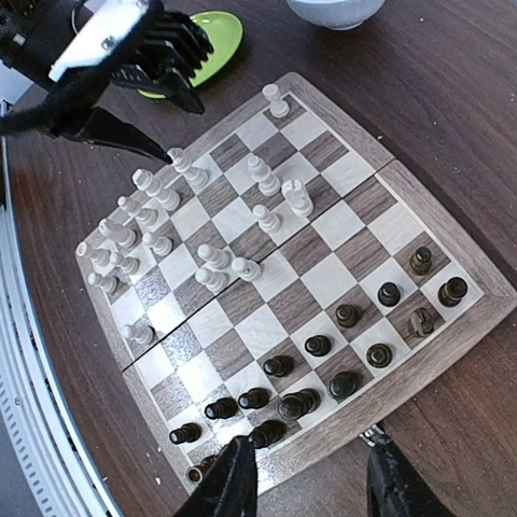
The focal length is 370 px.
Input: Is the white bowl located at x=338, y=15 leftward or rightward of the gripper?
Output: right
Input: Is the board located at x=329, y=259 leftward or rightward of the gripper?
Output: right
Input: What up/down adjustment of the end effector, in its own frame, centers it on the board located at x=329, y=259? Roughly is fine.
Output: down: 2 cm
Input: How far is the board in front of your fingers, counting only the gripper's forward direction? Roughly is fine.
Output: 18 cm
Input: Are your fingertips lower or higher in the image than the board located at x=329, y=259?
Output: lower
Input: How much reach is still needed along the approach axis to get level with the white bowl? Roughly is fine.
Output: 32 cm
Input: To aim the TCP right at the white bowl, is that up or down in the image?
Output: up
